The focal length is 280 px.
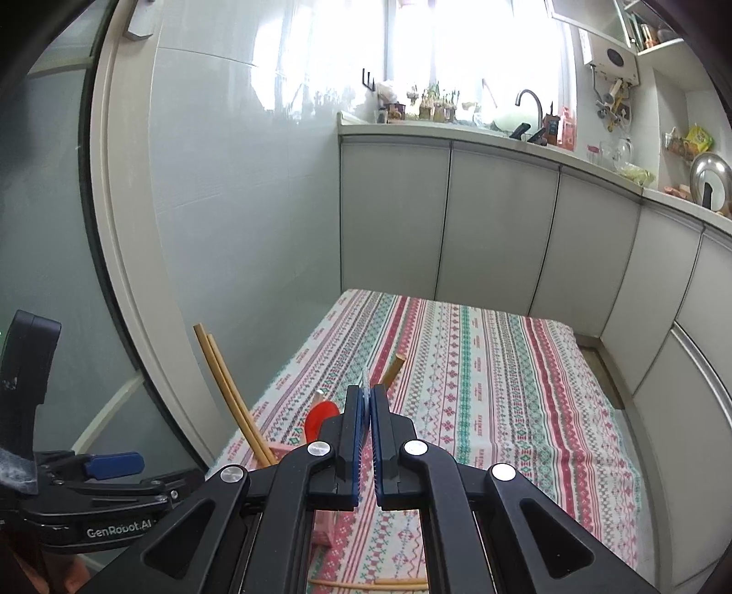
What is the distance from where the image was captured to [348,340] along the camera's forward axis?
21.43 inches

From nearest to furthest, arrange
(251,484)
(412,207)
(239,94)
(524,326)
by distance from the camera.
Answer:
(251,484)
(239,94)
(524,326)
(412,207)

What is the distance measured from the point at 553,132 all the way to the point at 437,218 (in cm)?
98.3

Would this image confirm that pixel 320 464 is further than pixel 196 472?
No

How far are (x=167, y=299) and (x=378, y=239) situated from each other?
88.7 centimetres

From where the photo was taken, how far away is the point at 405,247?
105.0cm

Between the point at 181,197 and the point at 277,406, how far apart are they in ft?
1.26

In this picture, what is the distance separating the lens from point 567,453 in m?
0.30

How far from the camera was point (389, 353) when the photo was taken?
0.52m

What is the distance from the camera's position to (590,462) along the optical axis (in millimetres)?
283

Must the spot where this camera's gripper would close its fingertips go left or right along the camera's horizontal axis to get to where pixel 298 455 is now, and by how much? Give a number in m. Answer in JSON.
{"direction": "left", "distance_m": 0.022}

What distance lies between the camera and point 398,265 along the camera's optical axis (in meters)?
1.10

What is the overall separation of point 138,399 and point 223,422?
0.605ft

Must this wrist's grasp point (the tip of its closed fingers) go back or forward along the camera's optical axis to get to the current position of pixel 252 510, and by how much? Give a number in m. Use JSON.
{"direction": "back", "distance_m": 0.068}

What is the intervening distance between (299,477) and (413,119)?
1.66 meters

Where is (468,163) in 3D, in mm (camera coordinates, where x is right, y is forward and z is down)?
(347, 818, -545)

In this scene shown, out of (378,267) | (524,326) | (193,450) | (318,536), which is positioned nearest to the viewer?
(318,536)

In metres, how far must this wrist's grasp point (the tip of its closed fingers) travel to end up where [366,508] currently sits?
0.23

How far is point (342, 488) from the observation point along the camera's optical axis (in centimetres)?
6.9

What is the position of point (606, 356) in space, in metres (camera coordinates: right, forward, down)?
(1.037, 0.891, 0.151)

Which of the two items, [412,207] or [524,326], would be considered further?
[412,207]

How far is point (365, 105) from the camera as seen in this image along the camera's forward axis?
3.385ft

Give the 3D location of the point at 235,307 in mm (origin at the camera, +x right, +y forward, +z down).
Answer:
(-300, 589, -32)

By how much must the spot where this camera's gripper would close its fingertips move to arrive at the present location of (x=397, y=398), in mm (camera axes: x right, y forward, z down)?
(45, 297, 84)

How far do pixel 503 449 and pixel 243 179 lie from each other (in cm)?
68.6

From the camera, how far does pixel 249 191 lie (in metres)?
0.54

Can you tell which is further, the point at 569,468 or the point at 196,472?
the point at 569,468
